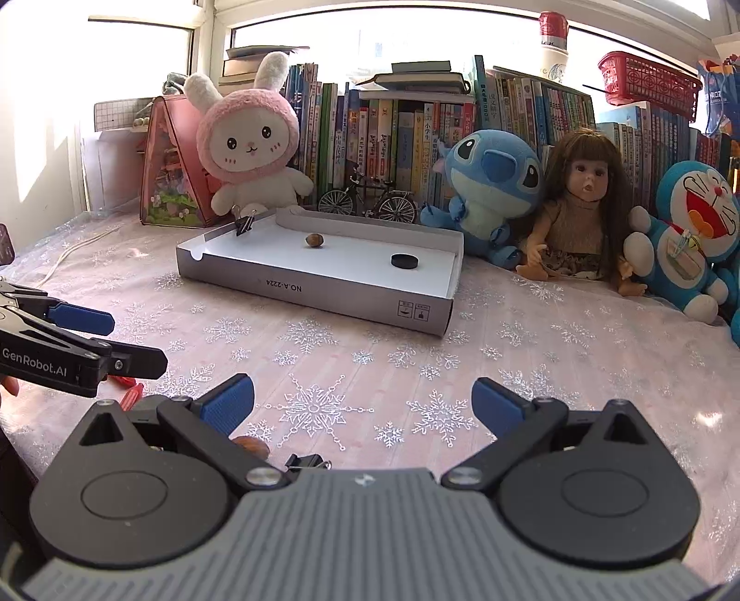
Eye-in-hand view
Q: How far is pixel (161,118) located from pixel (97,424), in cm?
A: 60.1 cm.
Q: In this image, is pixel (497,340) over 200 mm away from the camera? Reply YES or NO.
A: YES.
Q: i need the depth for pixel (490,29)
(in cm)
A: 55.6 cm.
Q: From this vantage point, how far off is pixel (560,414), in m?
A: 0.074 m.
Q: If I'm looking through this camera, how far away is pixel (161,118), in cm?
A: 46.6 cm.
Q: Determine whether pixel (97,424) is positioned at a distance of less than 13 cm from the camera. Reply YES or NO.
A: YES.
